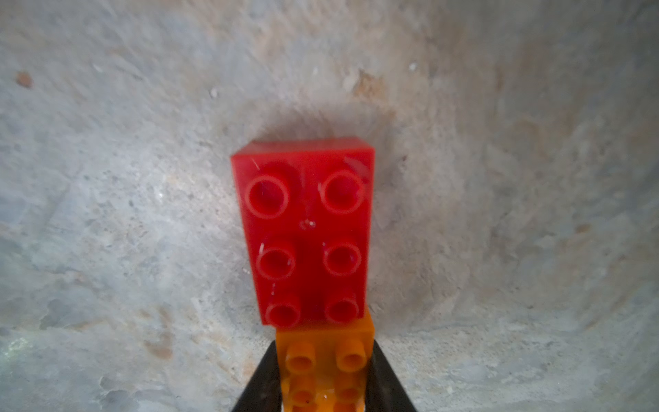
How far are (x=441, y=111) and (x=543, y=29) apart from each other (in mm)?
30

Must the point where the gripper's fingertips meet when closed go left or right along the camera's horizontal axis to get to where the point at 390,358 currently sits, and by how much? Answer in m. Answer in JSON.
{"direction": "right", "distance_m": 0.033}

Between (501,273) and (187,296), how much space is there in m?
0.124

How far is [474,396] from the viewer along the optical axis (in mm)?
126

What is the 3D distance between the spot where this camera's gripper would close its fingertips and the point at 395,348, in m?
0.037

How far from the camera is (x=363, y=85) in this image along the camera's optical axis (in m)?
0.064

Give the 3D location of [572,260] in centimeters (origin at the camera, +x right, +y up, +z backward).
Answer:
(10.0, -1.5, -9.1)

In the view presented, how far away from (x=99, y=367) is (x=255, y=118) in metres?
0.124

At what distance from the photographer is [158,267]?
0.273ft

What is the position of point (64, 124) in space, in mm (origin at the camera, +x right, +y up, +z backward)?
(-71, 24, -64)

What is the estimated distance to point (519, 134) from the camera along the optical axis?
7.1 cm

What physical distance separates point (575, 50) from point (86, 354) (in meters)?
0.199

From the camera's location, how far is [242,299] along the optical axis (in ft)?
0.297

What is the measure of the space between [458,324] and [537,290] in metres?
0.034

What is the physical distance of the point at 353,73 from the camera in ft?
0.205

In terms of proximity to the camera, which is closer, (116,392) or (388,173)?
(388,173)

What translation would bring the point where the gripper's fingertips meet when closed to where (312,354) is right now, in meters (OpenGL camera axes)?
(-0.003, 0.011, 0.023)

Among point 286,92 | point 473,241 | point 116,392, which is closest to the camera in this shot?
point 286,92

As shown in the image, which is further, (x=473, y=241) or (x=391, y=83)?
(x=473, y=241)

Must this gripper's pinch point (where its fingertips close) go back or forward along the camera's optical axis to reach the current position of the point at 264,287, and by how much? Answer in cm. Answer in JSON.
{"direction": "back", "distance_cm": 3.3}

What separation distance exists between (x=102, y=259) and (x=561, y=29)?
0.153 metres

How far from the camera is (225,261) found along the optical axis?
8.3cm

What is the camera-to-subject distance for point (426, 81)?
6.4cm

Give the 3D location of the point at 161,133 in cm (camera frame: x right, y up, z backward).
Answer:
(-4.5, 2.2, -6.6)

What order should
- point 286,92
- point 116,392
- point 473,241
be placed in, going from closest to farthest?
point 286,92 → point 473,241 → point 116,392

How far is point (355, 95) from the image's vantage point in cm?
6.5

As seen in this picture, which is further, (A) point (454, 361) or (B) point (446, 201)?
(A) point (454, 361)
